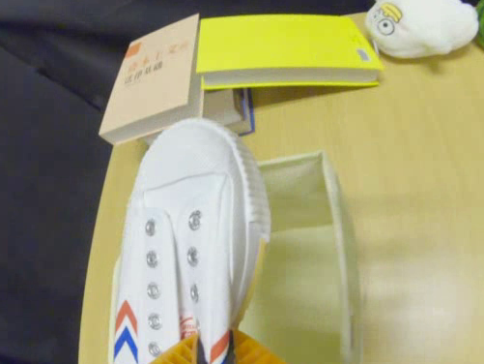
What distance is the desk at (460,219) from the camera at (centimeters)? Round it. The desk at (460,219) appears at a camera distance of 30 cm.
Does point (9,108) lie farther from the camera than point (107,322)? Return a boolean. true
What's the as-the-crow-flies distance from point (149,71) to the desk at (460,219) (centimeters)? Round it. The distance from point (149,71) to the desk at (460,219) is 50 cm.
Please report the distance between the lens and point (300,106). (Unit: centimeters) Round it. In this image, the depth of point (300,106) is roughly 47 cm.
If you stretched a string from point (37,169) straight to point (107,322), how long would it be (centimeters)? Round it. The vector from point (37,169) to point (107,322) has a length of 61 cm.
